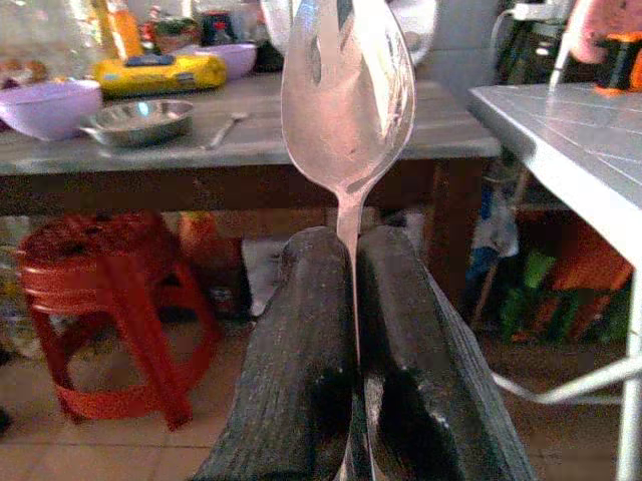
1. Need the closer of the spot at pixel (385,61) and the spot at pixel (204,237) to the camera.
A. the spot at pixel (204,237)
B. the spot at pixel (385,61)
B. the spot at pixel (385,61)
2. the camera and the silver spoon seen at (349,95) less than 30 cm apart?
A. No
B. Yes
B. Yes
3. Quick one: depth of the spot at pixel (484,265)?
A. 81.6 cm
B. 29.9 cm
C. 49.4 cm
A. 81.6 cm
4. Hey, which is nearer the camera, the spot at pixel (219,230) or the spot at pixel (416,23)?
A. the spot at pixel (219,230)
B. the spot at pixel (416,23)
B. the spot at pixel (416,23)
5. What's the straight distance from the silver spoon seen at (349,95) over to the spot at pixel (219,230)?
A. 21.4 cm
B. 98.7 cm
C. 46.0 cm
D. 10.0 cm
B. 98.7 cm
6. If you measured straight from the spot at pixel (204,95) to the spot at pixel (179,450) with a ruler, what would you get?
A. 127.3 cm
B. 74.9 cm
B. 74.9 cm
7. closer one? the spot at pixel (204,95) / the spot at pixel (179,450)
A. the spot at pixel (179,450)
B. the spot at pixel (204,95)
B. the spot at pixel (204,95)
